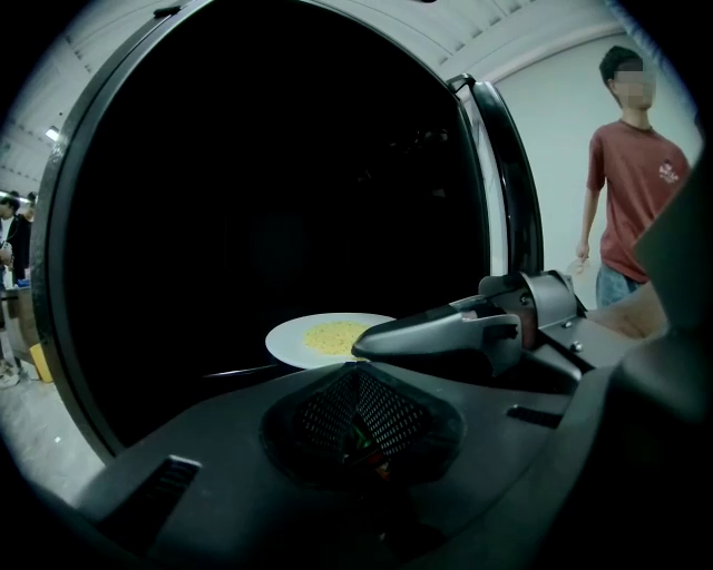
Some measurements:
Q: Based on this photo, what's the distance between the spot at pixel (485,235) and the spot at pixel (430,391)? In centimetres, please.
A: 19.5 centimetres.
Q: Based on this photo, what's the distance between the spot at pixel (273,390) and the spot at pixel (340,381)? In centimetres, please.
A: 3.6 centimetres.
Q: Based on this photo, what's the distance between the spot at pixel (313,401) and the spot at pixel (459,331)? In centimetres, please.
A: 8.6 centimetres.
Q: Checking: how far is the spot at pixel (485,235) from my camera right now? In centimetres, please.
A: 17.3 centimetres.
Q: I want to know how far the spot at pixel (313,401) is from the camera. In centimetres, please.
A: 6.8 centimetres.
